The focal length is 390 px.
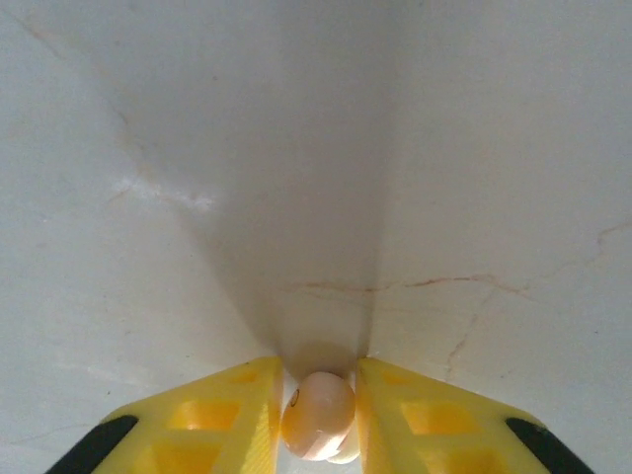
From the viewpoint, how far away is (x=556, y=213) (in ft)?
0.21

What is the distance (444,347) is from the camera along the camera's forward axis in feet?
0.28

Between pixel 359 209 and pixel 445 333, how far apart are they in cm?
3.5

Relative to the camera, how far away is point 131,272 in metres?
0.08

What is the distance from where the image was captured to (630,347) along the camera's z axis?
79 mm

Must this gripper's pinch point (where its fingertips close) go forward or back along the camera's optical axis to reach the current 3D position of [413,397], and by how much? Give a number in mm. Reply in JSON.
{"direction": "back", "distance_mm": 24}

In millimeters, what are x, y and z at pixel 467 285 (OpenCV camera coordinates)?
(30, 10, 75)

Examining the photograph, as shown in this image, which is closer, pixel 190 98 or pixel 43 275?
pixel 190 98

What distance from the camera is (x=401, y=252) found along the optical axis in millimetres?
72

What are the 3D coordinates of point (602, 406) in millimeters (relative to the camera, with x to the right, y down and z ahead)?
(67, 40, 89)

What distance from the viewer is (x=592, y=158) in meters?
0.06

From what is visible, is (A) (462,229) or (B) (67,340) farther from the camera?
(B) (67,340)

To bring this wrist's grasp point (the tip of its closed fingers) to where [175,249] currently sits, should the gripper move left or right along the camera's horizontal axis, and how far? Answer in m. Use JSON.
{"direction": "left", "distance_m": 0.029}

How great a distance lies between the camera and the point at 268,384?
7.5cm

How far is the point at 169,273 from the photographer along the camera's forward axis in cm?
8.0

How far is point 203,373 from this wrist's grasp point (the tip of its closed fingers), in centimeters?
2.9

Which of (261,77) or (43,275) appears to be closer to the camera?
(261,77)

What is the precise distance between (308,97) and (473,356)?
0.07 metres

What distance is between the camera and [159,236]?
0.07 metres

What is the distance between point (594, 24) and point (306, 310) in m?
0.07

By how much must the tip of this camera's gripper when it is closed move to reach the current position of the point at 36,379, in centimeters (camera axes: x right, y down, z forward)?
(-7.7, 0.5, 1.0)

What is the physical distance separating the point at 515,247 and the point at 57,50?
0.08 m

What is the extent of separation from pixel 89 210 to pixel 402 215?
0.06 meters

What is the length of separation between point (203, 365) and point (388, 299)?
49mm

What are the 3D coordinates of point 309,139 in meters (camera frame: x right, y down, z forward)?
(-0.001, -0.016, 0.063)
